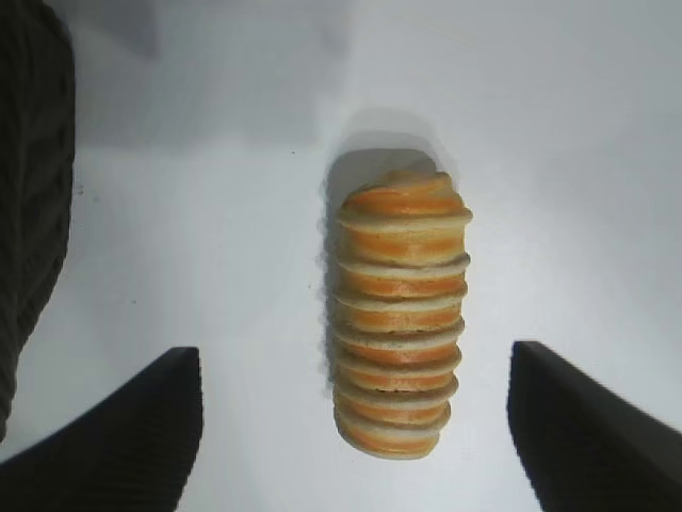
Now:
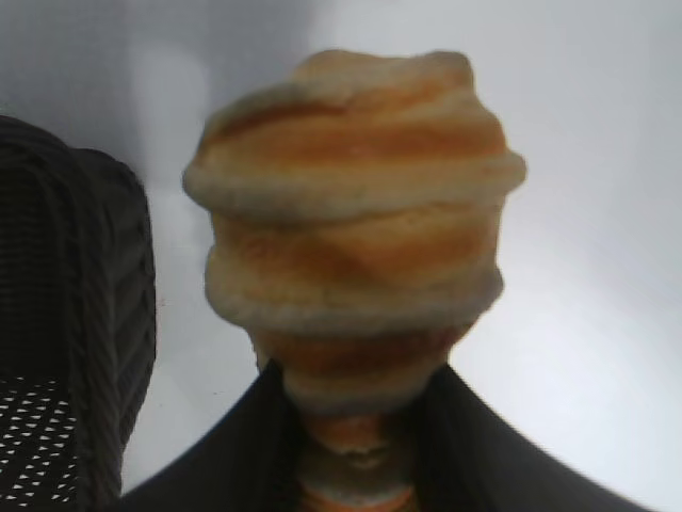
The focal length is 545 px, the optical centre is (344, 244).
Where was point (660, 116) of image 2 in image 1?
[588, 29]
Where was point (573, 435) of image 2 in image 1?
[474, 360]
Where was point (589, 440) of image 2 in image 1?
[489, 364]
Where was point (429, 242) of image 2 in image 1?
moved
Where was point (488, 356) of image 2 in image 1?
hidden
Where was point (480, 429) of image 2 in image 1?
on the gripper
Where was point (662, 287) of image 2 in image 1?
[572, 211]
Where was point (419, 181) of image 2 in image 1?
moved
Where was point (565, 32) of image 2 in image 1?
out of view
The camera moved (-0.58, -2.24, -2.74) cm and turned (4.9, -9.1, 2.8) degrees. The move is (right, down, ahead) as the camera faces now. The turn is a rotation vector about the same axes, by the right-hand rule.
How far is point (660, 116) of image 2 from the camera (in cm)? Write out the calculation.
In image 1: (588, 29)
Lens distortion: small
With the camera's turn undone = (588, 29) rotated by (-4.9, 9.1, -2.8) degrees = (680, 51)
Parallax in y = 51 - 116 = -65 px
Pixels from centre = 51 - 244 = -193 px
Depth = (focal length · move down - pixels from centre · move ahead) / parallax = (545 · (-2.24) - (-193) · (-2.74)) / (-65) = (-1220.8 - 528.82) / (-65) = -1749.62 / (-65) = 26.9 cm
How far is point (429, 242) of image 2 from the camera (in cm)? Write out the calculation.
In image 1: it moved, so can't triangulate
Depth ≈ 8.5 cm
